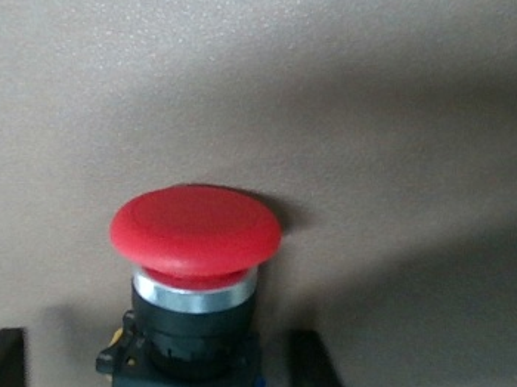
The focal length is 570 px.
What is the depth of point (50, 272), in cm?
16.2
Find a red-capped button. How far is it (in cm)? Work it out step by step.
Location: (197, 237)
Edges: (111, 237), (279, 237)
Size in the image = 279 − 111 = 168 px
True size ≈ 3.9 cm
Depth = focal length × true size / size in the image = 570 × 3.9 / 168 = 13.2 cm
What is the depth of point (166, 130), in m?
0.145
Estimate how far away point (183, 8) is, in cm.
13.8
